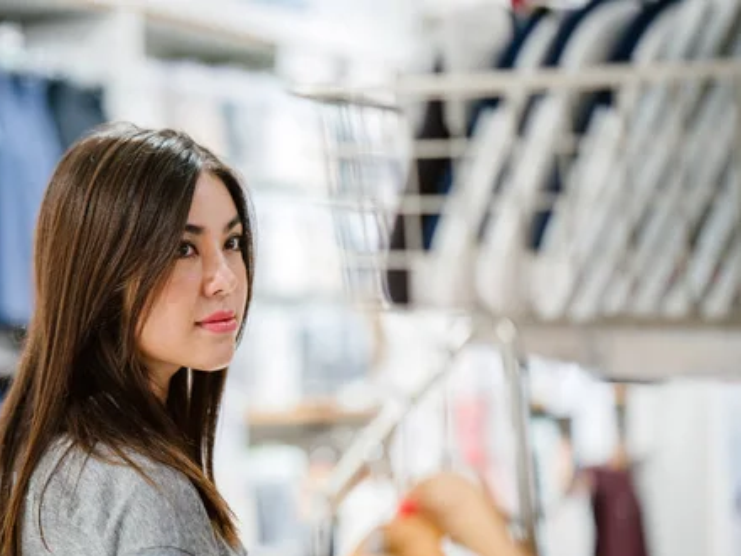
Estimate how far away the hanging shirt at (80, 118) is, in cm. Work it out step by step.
Edges: (64, 80), (64, 148)
Actual size: about 17.5 cm
Size in pixels = 148 - 80 = 68 px
Focal length: about 1340 px
Distance from the camera = focal length * actual size / size in pixels = 1340 * 17.5 / 68 = 344.9 cm
